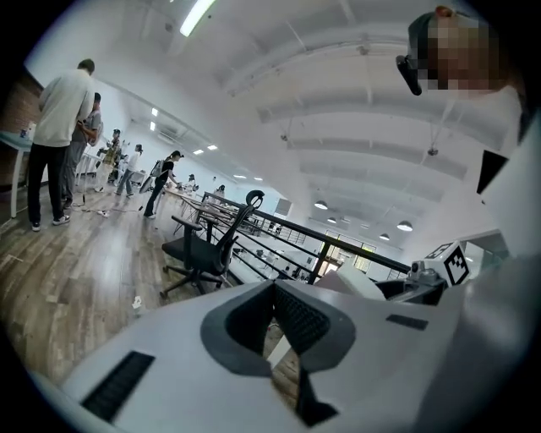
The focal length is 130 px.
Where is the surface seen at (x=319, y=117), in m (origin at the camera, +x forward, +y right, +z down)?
(2.643, 1.229, -2.570)

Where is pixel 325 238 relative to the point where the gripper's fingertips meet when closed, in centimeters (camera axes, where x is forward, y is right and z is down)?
(111.7, 55.0, 16.6)

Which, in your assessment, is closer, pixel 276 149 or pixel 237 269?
pixel 237 269

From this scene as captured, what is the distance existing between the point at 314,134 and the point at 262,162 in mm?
1893

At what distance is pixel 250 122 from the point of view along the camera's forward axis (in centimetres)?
314.8

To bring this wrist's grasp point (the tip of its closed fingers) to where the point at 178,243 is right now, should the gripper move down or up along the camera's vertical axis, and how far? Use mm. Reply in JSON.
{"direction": "down", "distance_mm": 188}

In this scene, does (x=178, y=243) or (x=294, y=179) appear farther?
(x=294, y=179)

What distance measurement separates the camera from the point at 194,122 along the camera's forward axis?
7.121 ft

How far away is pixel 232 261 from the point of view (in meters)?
2.012

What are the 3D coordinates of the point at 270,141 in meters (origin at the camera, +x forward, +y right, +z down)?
(3.938, -0.032, -2.573)

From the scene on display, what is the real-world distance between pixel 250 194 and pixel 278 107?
10.477 feet

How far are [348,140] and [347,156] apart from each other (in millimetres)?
666

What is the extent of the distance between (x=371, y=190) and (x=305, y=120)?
3.797 meters

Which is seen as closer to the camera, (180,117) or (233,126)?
(180,117)

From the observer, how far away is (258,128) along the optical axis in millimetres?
3405

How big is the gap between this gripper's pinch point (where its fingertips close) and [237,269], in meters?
1.961

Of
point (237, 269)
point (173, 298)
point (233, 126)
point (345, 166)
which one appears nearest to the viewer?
point (173, 298)

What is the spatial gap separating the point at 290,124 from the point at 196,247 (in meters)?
3.985

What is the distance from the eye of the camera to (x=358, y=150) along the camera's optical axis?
2978 mm

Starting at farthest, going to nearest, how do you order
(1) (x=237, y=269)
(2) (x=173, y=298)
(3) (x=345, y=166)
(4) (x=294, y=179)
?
(4) (x=294, y=179), (3) (x=345, y=166), (1) (x=237, y=269), (2) (x=173, y=298)

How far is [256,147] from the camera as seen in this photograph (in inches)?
145.05

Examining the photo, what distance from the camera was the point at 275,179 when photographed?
15.910ft

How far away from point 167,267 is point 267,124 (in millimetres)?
4403

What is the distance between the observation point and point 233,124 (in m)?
2.859

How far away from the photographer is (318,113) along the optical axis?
2.403m

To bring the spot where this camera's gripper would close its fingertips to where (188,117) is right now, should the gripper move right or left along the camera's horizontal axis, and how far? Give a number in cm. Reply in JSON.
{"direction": "left", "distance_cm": 178.3}

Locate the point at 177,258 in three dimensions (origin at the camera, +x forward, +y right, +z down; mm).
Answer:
(853, -737, 325)
